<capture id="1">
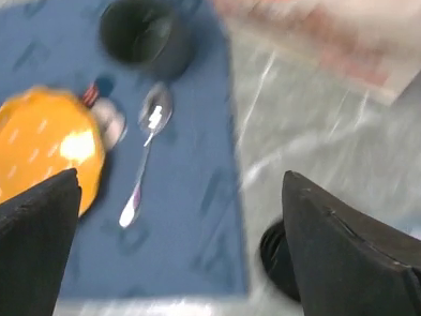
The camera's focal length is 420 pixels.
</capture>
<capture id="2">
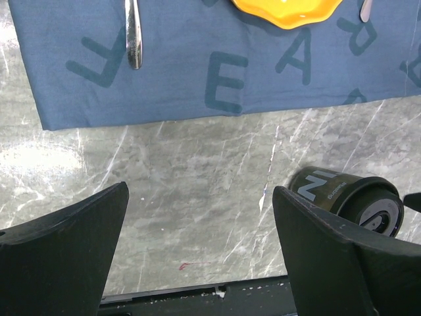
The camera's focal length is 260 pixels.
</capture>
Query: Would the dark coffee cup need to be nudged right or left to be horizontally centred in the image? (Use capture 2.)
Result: left
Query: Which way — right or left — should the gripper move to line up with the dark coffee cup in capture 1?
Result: left
